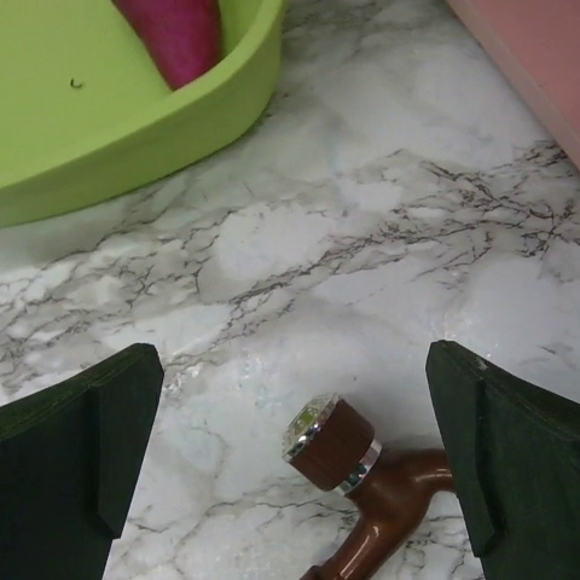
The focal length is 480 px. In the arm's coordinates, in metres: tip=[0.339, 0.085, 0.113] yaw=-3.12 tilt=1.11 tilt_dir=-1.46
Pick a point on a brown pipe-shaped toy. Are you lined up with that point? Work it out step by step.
Brown pipe-shaped toy: at (370, 471)
Going straight down, the gripper lands at: (337, 374)
Error right in the picture ≈ 0.017 m
Error up in the picture ≈ -0.043 m
Picture right, in the arm's axes = (cos(yaw), sin(yaw)) = (cos(-3.12), sin(-3.12)) = (-1.000, -0.022)
Picture up, in the arm's axes = (-sin(yaw), cos(yaw)) = (0.022, -1.000)
Move = error right × picture right + error up × picture up = 0.017 × (-1.000, -0.022) + (-0.043) × (0.022, -1.000) = (-0.018, 0.043) m
Target = tip + move = (0.339, 0.085) + (-0.018, 0.043) = (0.321, 0.128) m
Distance to move = √((-0.018)² + 0.043²) = 0.047 m
Lined up (within 0.02 m)? 0.047 ≥ 0.02, so no
